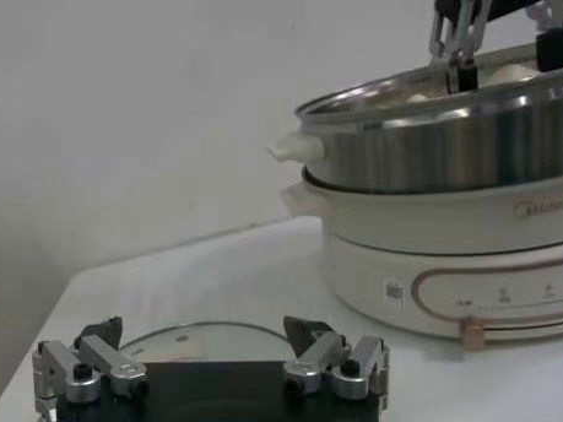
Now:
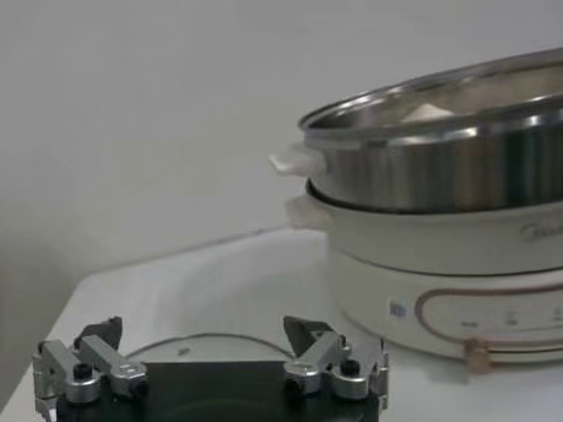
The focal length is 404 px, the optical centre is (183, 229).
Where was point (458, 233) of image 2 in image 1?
[453, 212]
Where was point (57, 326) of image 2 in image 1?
[50, 321]
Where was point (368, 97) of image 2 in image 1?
[363, 89]
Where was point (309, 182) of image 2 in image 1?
[305, 169]
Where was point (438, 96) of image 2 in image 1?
[429, 88]
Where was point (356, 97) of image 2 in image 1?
[351, 89]
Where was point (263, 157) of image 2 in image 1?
[256, 151]
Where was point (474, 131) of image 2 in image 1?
[466, 112]
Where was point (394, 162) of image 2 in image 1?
[389, 144]
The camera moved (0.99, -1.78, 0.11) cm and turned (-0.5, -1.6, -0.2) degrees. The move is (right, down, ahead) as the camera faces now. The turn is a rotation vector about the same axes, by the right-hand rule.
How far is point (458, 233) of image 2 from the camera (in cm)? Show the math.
Match in image 1: (453, 212)
Lens distortion: small
Without the rotation = (453, 212) rotated by (0.5, 1.6, 0.2) degrees = (470, 209)
Shift in y = 209 − 233 = -24 px
Pixels from centre = 209 − 229 = -20 px
Depth = (focal length × move down − pixels from centre × move ahead) / shift = (404 × (-1.78) − (-20) × 0.11) / (-24) = (-719.12 − (-2.2)) / (-24) = -716.92 / (-24) = 29.9 cm
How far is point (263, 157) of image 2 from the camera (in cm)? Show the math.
Match in image 1: (256, 151)
Lens distortion: small
Without the rotation = (256, 151) rotated by (0.5, 1.6, 0.2) degrees = (268, 147)
Shift in y = 147 − 157 = -10 px
Pixels from centre = 147 − 229 = -82 px
Depth = (focal length × move down − pixels from centre × move ahead) / shift = (404 × (-1.78) − (-82) × 0.11) / (-10) = (-719.12 − (-9.02)) / (-10) = -710.1 / (-10) = 71.0 cm
